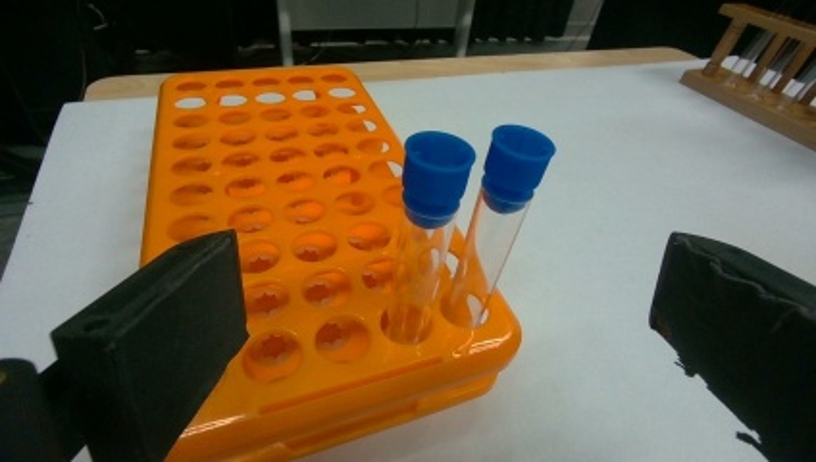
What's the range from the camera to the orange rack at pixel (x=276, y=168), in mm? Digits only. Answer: 205
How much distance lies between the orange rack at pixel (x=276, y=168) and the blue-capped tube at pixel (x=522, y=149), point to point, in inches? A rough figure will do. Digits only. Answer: 5
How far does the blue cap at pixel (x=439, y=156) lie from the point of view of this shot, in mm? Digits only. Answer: 98
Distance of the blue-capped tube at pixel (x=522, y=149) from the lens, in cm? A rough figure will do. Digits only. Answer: 11
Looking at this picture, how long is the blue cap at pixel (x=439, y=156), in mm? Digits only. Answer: 23
